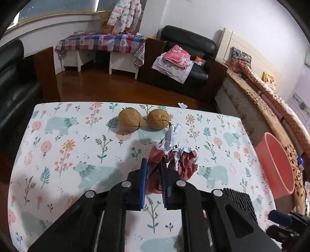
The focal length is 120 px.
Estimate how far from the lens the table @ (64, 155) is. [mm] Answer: 130
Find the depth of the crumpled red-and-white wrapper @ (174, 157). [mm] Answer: 128
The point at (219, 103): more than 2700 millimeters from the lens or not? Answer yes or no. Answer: No.
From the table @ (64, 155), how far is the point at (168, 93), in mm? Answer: 1262
